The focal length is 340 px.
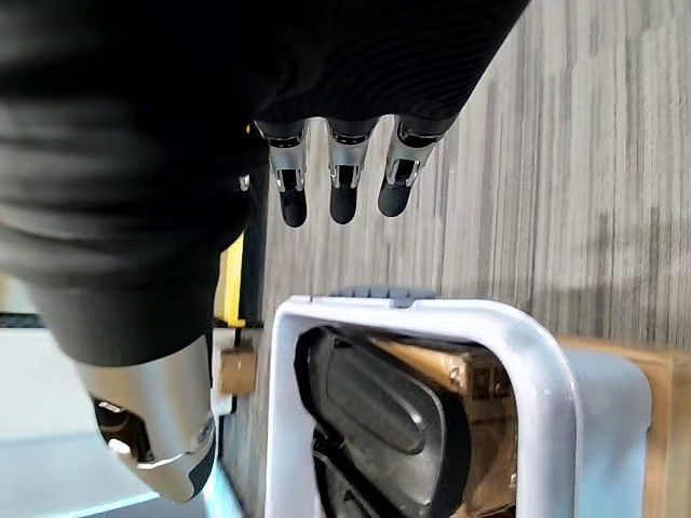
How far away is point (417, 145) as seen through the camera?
13.5 centimetres

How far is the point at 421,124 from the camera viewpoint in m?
0.110

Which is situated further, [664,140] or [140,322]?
[664,140]

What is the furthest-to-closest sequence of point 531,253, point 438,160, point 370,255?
point 370,255 → point 438,160 → point 531,253

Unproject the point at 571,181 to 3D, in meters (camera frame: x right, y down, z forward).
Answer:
(0.421, -0.163, 0.594)

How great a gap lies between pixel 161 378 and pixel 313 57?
0.078 metres

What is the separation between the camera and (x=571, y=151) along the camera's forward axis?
596 millimetres

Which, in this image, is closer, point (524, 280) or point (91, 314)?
point (91, 314)

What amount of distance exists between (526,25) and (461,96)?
32.26 inches

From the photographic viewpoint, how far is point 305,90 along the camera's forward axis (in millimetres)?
71

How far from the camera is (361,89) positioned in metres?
0.076

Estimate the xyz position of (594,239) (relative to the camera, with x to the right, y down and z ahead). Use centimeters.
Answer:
(43.6, -6.0, 56.2)

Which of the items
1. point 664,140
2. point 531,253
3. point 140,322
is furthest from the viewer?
point 531,253

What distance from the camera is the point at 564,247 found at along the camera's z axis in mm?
600

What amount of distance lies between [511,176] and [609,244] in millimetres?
223

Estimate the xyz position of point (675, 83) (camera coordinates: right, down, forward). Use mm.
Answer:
(505, -280, 485)

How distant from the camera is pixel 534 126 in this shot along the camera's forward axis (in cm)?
65.2

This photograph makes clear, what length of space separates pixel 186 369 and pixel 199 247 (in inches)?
1.49

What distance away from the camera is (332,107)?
81 millimetres

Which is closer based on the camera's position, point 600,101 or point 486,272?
point 600,101

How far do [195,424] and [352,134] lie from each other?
0.377ft

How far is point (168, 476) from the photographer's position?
0.111 metres
